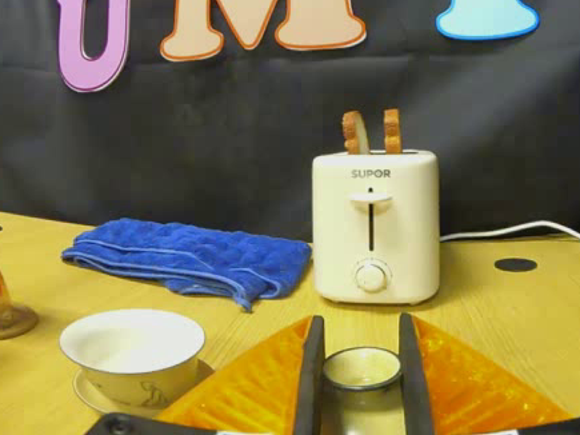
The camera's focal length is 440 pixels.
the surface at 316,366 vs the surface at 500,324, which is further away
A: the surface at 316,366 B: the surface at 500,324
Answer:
B
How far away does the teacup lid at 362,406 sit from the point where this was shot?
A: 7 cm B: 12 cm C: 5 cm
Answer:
B
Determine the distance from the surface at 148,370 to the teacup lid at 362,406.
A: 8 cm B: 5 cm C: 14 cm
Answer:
C
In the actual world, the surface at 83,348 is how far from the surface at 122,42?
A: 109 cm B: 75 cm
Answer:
B
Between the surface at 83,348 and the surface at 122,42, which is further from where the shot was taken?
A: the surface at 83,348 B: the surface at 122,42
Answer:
B
